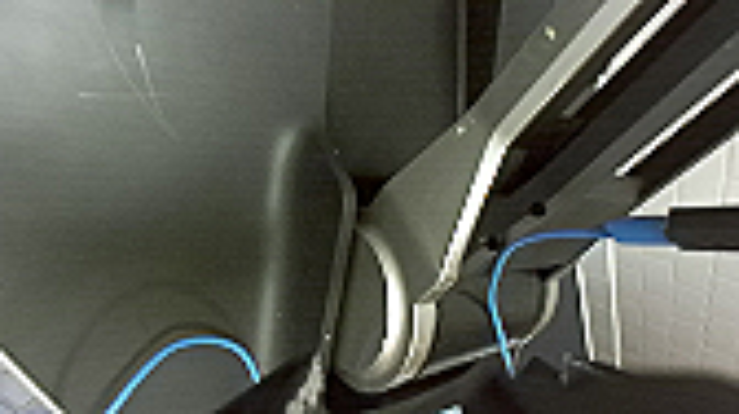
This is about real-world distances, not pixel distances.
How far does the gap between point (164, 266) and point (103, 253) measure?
32 millimetres

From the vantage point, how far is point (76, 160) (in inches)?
7.84

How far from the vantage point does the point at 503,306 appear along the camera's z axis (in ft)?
0.91

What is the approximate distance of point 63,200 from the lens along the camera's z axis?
197mm

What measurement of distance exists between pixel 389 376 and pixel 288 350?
7.5 centimetres

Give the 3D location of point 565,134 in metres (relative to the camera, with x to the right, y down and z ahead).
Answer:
(0.102, -0.042, 0.200)

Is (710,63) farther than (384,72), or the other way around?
(384,72)

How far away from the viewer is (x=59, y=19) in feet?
0.62

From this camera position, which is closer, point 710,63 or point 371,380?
point 710,63

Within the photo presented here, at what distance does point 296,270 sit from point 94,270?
114 mm

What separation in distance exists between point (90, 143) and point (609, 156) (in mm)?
255

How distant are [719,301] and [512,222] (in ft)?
3.96

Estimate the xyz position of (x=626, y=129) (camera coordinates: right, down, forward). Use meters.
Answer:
(0.116, -0.039, 0.173)

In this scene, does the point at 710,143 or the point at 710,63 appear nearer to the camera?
the point at 710,63

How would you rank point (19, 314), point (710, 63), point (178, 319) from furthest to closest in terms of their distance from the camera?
point (178, 319) → point (19, 314) → point (710, 63)

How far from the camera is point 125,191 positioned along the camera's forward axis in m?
0.21

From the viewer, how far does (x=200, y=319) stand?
0.805 feet

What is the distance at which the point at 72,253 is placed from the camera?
0.20 metres

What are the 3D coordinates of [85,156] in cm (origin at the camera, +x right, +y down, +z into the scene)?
(-14.3, -3.1, 20.1)

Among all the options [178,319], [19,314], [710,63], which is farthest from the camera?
[178,319]

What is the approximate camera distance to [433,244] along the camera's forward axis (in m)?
0.22

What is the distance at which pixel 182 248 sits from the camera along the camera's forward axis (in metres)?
0.23

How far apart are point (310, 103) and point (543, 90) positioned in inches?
5.92
